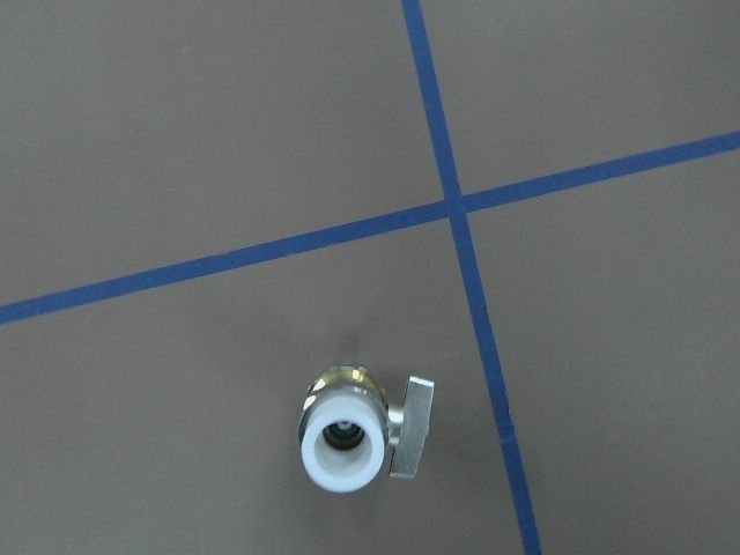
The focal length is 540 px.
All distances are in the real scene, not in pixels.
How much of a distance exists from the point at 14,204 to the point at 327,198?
176 millimetres

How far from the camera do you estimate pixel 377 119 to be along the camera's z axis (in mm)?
304

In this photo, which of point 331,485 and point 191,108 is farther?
point 191,108

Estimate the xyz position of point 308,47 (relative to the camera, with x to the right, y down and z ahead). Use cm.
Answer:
(-3.5, -13.0, 30.1)

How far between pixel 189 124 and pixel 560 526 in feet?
1.044

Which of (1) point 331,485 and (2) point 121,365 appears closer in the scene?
(1) point 331,485

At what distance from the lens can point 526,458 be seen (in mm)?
316

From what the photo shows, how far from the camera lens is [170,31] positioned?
0.981 feet

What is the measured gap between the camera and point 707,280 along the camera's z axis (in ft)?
1.029

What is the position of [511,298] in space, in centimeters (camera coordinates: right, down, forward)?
(8.2, 1.1, 31.1)

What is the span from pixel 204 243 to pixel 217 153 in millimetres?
52

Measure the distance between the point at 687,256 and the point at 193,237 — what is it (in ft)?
0.937

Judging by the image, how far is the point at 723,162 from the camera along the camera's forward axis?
0.311 metres

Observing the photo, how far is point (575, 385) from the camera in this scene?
1.033 ft

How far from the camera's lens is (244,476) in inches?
12.30

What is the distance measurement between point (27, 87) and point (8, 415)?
0.613 ft

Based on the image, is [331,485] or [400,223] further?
[400,223]

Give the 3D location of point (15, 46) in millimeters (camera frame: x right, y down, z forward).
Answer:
(-198, -130, 297)

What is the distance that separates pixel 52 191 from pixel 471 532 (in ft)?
1.021

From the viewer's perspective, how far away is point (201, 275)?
12.05 inches

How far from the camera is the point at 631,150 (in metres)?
0.309
